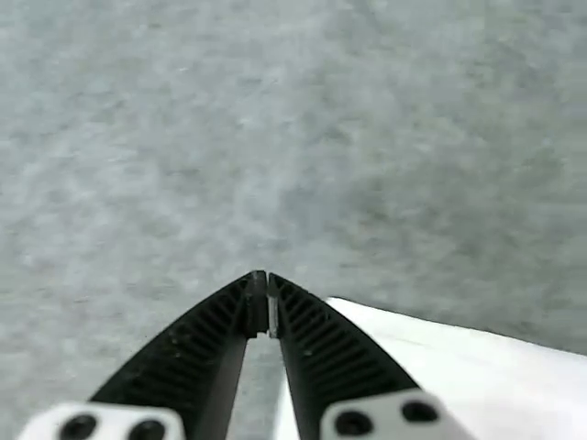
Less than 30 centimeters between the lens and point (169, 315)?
yes
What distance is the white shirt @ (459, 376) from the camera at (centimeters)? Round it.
about 19 centimeters
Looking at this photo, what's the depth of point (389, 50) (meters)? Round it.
about 0.18 meters
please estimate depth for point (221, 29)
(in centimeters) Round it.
about 18 centimeters
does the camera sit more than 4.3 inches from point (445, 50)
yes
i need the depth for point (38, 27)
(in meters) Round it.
about 0.19 meters
